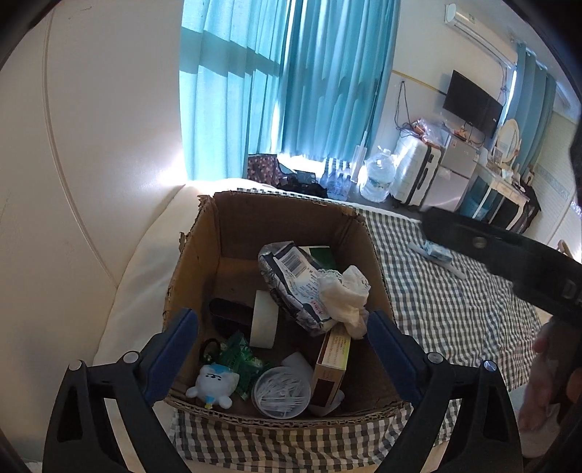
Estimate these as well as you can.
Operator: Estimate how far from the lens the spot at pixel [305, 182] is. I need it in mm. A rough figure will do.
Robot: 1752 mm
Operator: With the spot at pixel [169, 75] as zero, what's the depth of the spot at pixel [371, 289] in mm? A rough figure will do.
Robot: -51 mm
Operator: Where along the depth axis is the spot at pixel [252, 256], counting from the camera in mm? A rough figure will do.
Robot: 390 mm
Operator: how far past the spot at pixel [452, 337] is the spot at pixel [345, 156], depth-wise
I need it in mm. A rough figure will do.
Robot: 1627 mm
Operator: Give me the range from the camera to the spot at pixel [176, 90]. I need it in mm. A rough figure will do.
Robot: 356 mm
